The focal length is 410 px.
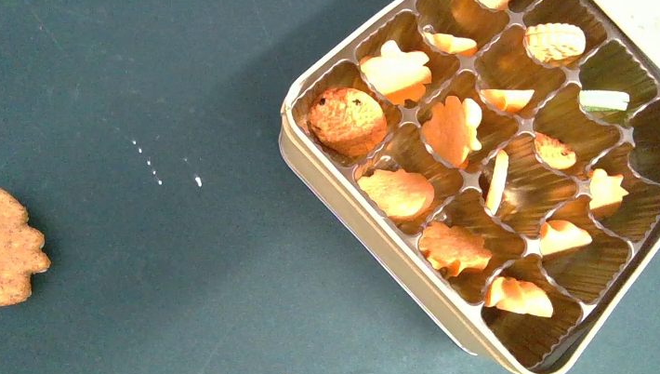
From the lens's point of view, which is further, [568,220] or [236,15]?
[236,15]

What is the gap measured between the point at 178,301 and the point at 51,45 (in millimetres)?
160

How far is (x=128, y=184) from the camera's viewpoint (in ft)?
0.719

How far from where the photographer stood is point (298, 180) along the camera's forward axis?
0.234 meters

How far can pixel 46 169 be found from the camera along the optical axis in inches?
8.43

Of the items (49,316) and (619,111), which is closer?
(49,316)

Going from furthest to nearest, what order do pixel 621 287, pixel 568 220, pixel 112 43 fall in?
pixel 112 43
pixel 568 220
pixel 621 287

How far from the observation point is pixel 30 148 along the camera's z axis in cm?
21.5

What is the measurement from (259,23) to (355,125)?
0.097 meters

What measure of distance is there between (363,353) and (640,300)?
0.604 ft

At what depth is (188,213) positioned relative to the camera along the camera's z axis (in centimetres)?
22.1

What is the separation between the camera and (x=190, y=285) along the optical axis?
0.215 meters

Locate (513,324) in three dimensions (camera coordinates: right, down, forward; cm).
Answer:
(9.7, 7.3, 21.3)

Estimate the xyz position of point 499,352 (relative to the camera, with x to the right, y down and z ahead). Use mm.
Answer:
(75, 73, 177)

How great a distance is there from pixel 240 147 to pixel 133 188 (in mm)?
61

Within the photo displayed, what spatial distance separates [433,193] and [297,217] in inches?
3.02

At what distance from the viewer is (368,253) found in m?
0.232

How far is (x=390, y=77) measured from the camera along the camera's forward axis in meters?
0.214

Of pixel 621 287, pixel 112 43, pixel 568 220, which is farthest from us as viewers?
pixel 112 43

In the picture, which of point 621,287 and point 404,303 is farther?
point 404,303

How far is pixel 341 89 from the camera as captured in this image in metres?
0.204

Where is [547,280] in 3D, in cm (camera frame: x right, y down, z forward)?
(10.7, 4.6, 19.7)
